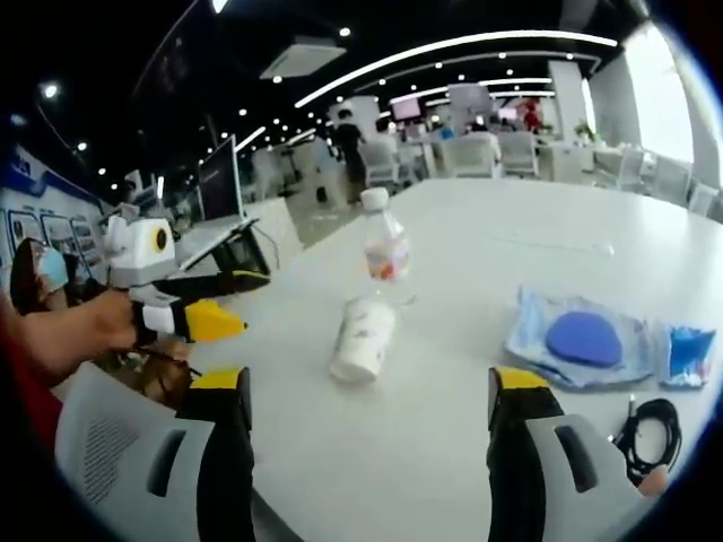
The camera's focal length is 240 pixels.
foreground pick, the spot at pixel <411, 75> vs the spot at pixel <537, 302> ... The spot at pixel <537, 302>
distance camera to the spot at pixel <367, 90> ... 4.21 meters
the spot at pixel <381, 425> vs the spot at pixel <347, 180> nearer ... The spot at pixel <381, 425>
the spot at pixel <565, 297> z distance from camera ... 0.24 meters
the spot at pixel <280, 184> distance to camera ... 4.66 meters
